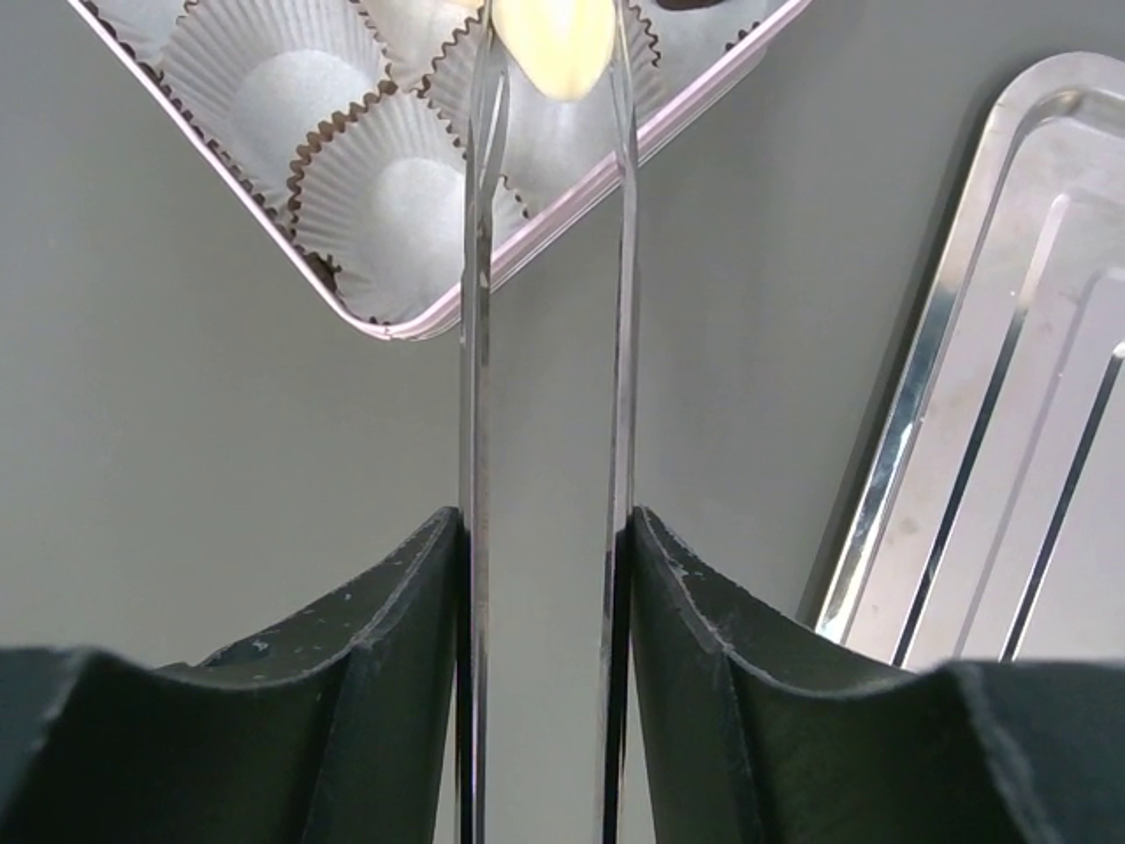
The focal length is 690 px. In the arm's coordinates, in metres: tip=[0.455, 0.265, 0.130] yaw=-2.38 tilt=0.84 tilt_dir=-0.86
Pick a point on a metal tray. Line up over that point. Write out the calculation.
Metal tray: at (1020, 440)
Where the gripper would land: (532, 471)
Error right in the picture ≈ 0.190 m
Error up in the picture ≈ 0.012 m
Picture right, in the arm's axes = (cos(yaw), sin(yaw)) = (cos(-2.38), sin(-2.38)) = (-0.724, -0.690)
Picture up, in the arm's axes = (-sin(yaw), cos(yaw)) = (0.690, -0.724)
Move = error right * picture right + error up * picture up = 0.190 * (-0.724, -0.690) + 0.012 * (0.690, -0.724) = (-0.129, -0.140) m
New position = tip + move = (0.455, 0.265) + (-0.129, -0.140) = (0.326, 0.125) m
Distance to move = sqrt((-0.129)^2 + (-0.140)^2) = 0.190 m
Lined up before moving (within 0.02 m)? 0.190 >= 0.02, so no
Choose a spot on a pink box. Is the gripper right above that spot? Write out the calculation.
Pink box: at (549, 224)
Where the gripper would land: (532, 471)
Error right in the picture ≈ 0.002 m
Error up in the picture ≈ 0.078 m
Picture right, in the arm's axes = (cos(yaw), sin(yaw)) = (cos(-2.38), sin(-2.38)) = (-0.724, -0.690)
Picture up, in the arm's axes = (-sin(yaw), cos(yaw)) = (0.690, -0.724)
Move = error right * picture right + error up * picture up = 0.002 * (-0.724, -0.690) + 0.078 * (0.690, -0.724) = (0.052, -0.058) m
New position = tip + move = (0.455, 0.265) + (0.052, -0.058) = (0.507, 0.207) m
Distance to move = sqrt(0.052^2 + (-0.058)^2) = 0.078 m
Lined up (within 0.02 m)? 0.078 >= 0.02, so no
